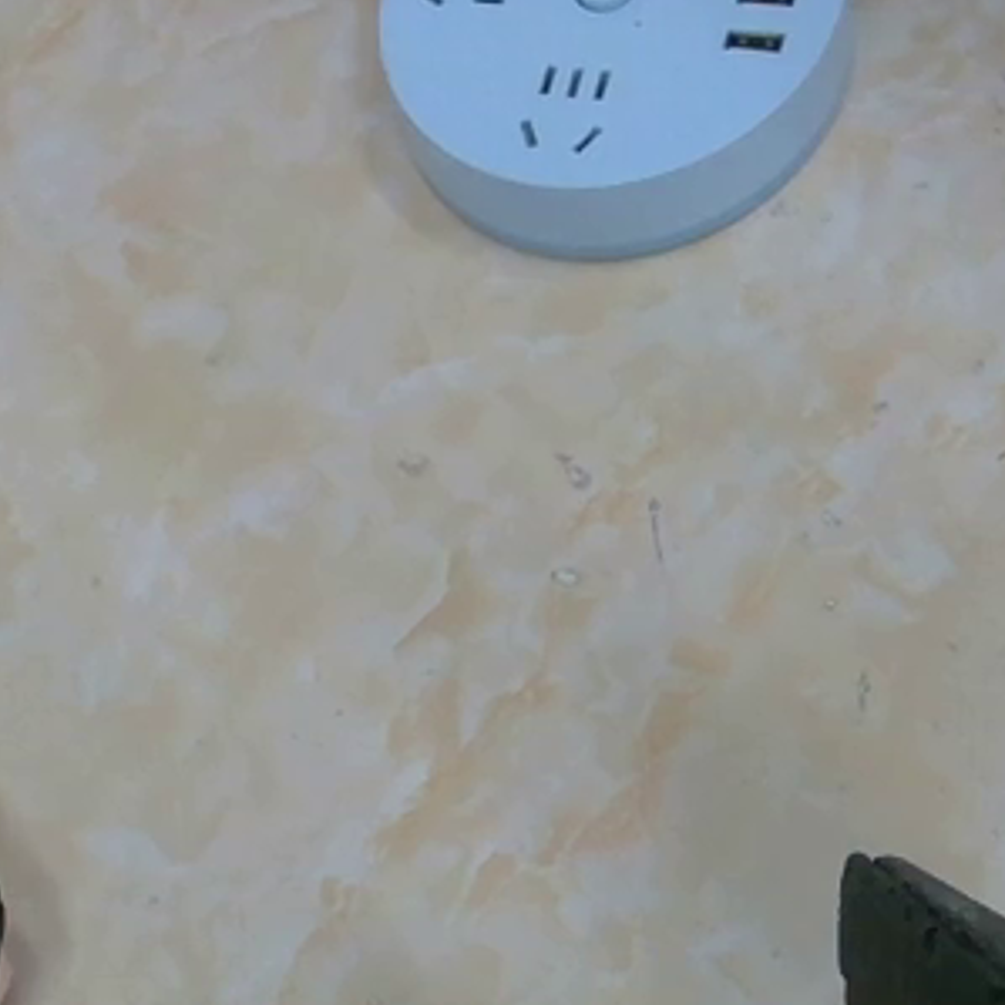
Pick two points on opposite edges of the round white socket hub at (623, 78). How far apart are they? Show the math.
Actual size ≈ 10.2 cm
Endpoints: (391, 78), (845, 78)
Apparent size = 845 − 391 = 454 px
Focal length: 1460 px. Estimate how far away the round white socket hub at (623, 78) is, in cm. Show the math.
Distance = focal length × actual size ÷ apparent size = 1460 × 10.2 ÷ 454 = 32.8 cm
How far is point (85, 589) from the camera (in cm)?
35.6
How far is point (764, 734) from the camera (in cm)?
30.5
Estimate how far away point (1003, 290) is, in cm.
31.6
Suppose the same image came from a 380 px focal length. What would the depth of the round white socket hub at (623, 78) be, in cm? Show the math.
Distance = focal length × actual size ÷ apparent size = 380 × 10.2 ÷ 454 = 8.5 cm
